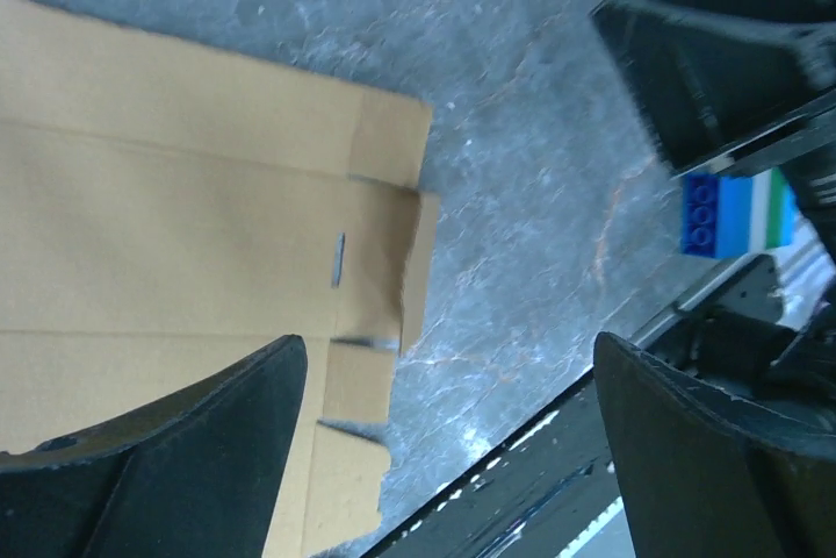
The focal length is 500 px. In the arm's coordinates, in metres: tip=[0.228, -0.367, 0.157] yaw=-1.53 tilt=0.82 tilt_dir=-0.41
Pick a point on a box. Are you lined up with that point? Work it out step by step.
Box: at (194, 217)
Spot straight below the gripper: (337, 275)
Gap right in the picture ≈ -0.070 m
Gap up in the picture ≈ 0.033 m
Picture right, in the arm's axes = (cos(yaw), sin(yaw)) = (cos(-1.53), sin(-1.53)) = (0.041, -0.999)
Picture up, in the arm's axes = (-sin(yaw), cos(yaw)) = (0.999, 0.041)
Move = gap right × picture right + gap up × picture up = -0.070 × (0.041, -0.999) + 0.033 × (0.999, 0.041) = (0.030, 0.071) m
New position = tip + move = (0.228, -0.367) + (0.030, 0.071) = (0.258, -0.296) m
Distance to move = √(0.030² + 0.071²) = 0.077 m
Lined up (within 0.02 m)? 0.077 ≥ 0.02, so no
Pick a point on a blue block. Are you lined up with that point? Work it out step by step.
Blue block: at (718, 197)
Spot straight below the gripper: (337, 275)
Gap right in the picture ≈ 0.279 m
Gap up in the picture ≈ 0.043 m
Picture right, in the arm's axes = (cos(yaw), sin(yaw)) = (cos(-1.53), sin(-1.53)) = (0.041, -0.999)
Picture up, in the arm's axes = (-sin(yaw), cos(yaw)) = (0.999, 0.041)
Move = gap right × picture right + gap up × picture up = 0.279 × (0.041, -0.999) + 0.043 × (0.999, 0.041) = (0.054, -0.277) m
New position = tip + move = (0.228, -0.367) + (0.054, -0.277) = (0.282, -0.644) m
Distance to move = √(0.054² + (-0.277)²) = 0.282 m
Lined up (within 0.02 m)? 0.282 ≥ 0.02, so no
